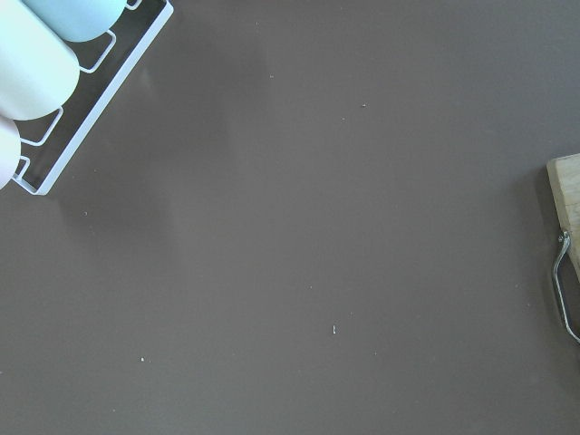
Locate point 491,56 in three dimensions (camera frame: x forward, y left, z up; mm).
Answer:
(373, -178, 145)

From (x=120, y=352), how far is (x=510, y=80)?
438 mm

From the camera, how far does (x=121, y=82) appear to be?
40.6 cm

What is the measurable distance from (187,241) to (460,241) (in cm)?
25.0

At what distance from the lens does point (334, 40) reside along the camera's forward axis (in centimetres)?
38.7

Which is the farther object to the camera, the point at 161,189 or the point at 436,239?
the point at 161,189

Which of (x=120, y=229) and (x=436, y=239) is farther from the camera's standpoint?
(x=120, y=229)

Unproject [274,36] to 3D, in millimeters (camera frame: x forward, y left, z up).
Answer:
(393, 15, 171)

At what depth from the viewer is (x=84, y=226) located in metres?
0.409

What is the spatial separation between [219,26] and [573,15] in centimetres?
31.6

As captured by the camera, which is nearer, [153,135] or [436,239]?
[436,239]

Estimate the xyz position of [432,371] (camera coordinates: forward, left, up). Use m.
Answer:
(0.375, -0.127, -0.134)

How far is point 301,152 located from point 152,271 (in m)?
0.180

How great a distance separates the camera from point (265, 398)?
0.390 meters

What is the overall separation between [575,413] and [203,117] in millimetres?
425

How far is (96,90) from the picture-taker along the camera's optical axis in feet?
1.331

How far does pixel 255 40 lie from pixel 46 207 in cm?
25.9

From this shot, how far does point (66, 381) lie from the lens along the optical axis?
0.409m

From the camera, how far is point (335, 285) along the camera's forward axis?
384 millimetres

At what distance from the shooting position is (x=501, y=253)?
0.370 m

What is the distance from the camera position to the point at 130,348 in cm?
40.3
